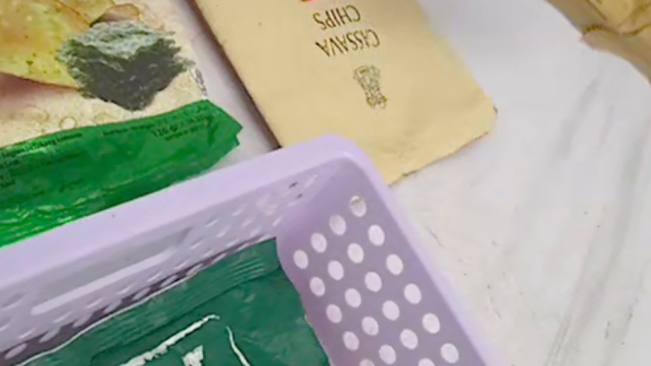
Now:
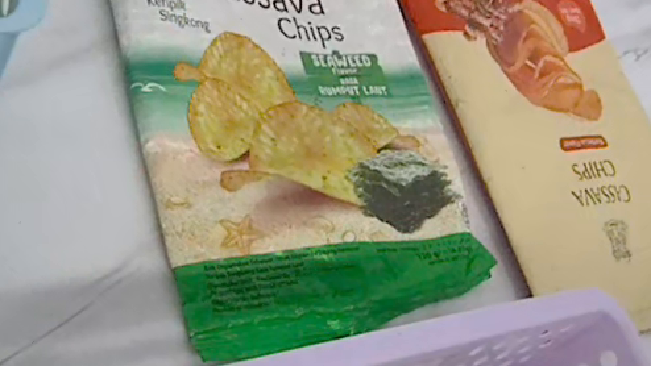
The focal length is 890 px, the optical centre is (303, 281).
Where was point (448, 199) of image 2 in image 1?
[180, 67]
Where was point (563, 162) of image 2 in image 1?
[303, 13]
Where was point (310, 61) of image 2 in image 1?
out of view
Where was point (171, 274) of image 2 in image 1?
out of view
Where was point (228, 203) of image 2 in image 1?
out of view
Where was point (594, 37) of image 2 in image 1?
out of view
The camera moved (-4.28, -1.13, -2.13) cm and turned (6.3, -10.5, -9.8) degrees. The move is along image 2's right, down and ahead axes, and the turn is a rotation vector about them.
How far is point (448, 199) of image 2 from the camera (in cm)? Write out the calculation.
Match in image 1: (180, 67)
Lens distortion: small, but non-square pixels can throw off triangulation
Depth ~ 48.1 cm
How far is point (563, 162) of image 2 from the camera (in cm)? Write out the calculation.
Match in image 1: (303, 13)
Lens distortion: small, but non-square pixels can throw off triangulation
Depth ~ 55.1 cm
